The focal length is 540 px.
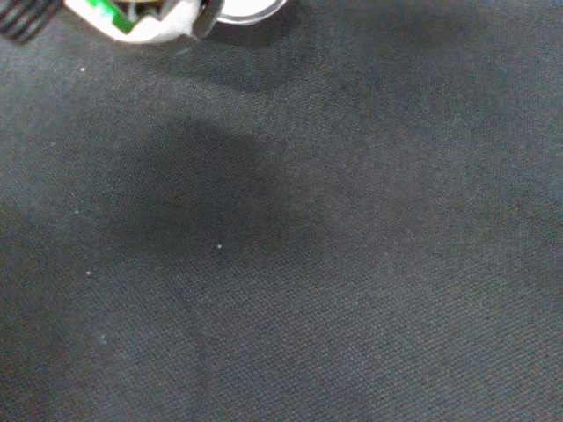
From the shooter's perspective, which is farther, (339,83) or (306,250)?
(339,83)

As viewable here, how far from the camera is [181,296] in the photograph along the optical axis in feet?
0.37

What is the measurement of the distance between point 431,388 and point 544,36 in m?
0.10

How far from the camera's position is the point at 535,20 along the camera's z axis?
0.503 feet

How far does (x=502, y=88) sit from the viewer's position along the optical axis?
0.14 meters

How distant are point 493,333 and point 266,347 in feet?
0.15

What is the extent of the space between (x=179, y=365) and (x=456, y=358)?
5.5 centimetres

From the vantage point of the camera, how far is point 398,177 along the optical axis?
0.13 metres

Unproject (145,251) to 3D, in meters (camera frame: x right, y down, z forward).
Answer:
(-0.030, 0.009, 0.119)

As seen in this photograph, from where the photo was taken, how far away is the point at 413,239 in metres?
0.12

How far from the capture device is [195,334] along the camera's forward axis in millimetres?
110

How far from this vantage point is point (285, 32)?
5.92 inches

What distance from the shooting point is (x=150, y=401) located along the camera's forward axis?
10.4 cm

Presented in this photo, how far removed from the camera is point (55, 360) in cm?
10.7

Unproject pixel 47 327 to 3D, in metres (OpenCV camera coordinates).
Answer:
(-0.048, 0.024, 0.111)

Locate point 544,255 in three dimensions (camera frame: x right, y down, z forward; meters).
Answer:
(0.057, 0.010, 0.119)

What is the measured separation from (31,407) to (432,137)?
4.18 inches

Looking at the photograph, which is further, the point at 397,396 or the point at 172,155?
the point at 172,155

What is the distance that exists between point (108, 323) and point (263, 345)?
32 millimetres

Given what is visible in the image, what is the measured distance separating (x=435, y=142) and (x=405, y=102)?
14mm
